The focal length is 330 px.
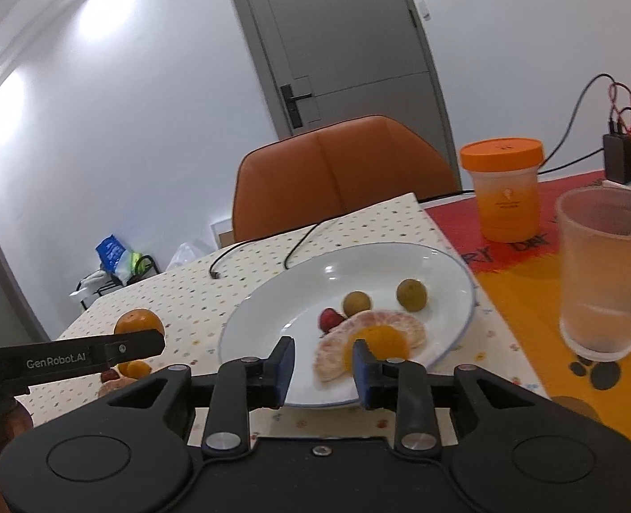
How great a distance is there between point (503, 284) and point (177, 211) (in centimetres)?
183.7

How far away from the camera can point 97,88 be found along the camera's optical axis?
1.504 metres

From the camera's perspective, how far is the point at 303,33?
140.7 centimetres

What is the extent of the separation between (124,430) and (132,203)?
2.072 m

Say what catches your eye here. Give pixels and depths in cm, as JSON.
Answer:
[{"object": "red fruit", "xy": [330, 320], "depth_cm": 26.7}, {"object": "orange-lidded jar", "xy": [502, 185], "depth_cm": 30.5}, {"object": "plate", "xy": [357, 265], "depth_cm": 33.3}, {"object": "frosted cup", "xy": [607, 274], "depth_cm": 13.1}, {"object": "small orange", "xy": [384, 341], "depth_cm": 19.6}]

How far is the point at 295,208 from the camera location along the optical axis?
2.210ft

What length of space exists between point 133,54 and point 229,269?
5.756 feet

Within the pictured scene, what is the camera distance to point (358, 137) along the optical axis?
0.698 m

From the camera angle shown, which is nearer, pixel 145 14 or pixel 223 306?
pixel 223 306

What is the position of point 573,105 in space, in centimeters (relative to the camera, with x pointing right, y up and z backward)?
(64.4, 38.8, -58.5)

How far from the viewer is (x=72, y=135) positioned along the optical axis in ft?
5.293

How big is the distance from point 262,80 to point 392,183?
1.183 m

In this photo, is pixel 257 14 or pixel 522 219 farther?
pixel 257 14

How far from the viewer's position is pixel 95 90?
151.0 cm

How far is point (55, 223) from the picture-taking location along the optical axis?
6.077 ft

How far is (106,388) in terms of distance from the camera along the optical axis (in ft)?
0.888

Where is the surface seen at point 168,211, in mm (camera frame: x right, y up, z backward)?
(-862, 265, -1809)

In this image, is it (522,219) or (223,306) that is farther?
(223,306)
